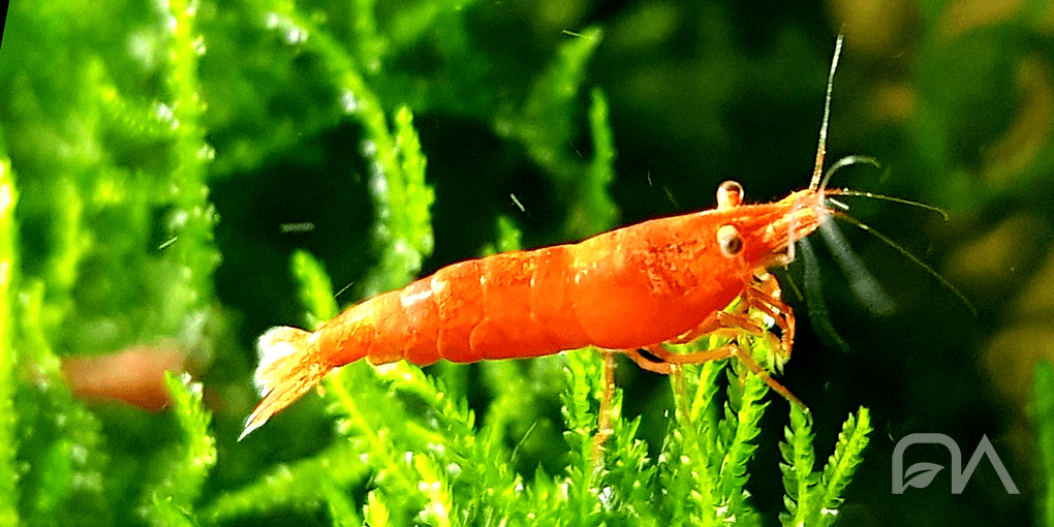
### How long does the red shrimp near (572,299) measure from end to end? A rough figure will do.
1 inch

